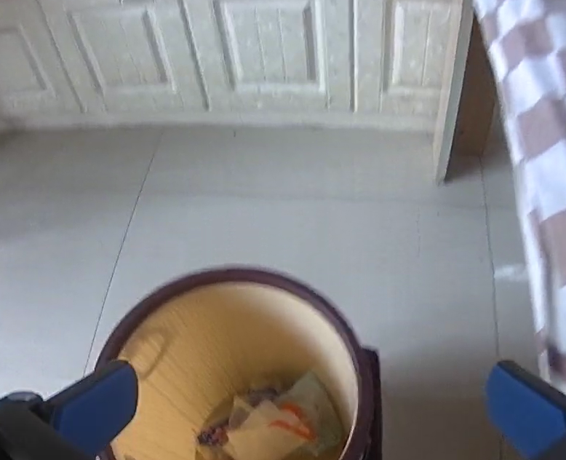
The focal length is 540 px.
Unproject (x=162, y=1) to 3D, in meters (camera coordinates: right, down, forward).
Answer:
(-0.251, -0.464, 1.020)

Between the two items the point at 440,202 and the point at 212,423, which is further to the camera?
the point at 440,202

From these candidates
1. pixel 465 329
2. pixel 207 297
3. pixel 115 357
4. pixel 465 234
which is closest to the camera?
pixel 115 357

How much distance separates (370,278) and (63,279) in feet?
2.16

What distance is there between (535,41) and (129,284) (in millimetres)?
955

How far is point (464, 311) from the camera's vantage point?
3.202ft

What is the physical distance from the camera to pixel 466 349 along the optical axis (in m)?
0.93

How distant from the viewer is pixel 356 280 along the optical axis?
1044 mm

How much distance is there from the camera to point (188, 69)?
46.22 inches

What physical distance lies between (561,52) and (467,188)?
0.89 m

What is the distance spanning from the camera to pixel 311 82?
116.3cm

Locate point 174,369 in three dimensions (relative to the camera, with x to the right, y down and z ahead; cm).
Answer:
(-11.8, 15.0, 56.3)

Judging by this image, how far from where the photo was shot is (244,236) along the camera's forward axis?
3.712ft

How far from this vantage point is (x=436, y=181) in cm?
115.6

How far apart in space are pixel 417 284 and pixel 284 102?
1.688ft

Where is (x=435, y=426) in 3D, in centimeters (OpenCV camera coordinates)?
(25.8, 33.8, 86.0)

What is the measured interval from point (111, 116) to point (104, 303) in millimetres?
517

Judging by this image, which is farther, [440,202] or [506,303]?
[440,202]

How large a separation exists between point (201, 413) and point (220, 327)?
157mm

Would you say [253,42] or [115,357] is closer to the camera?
[115,357]

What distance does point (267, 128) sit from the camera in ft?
4.27

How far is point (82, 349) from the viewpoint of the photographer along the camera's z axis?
1.02m

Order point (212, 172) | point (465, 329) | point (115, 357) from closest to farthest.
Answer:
1. point (115, 357)
2. point (465, 329)
3. point (212, 172)
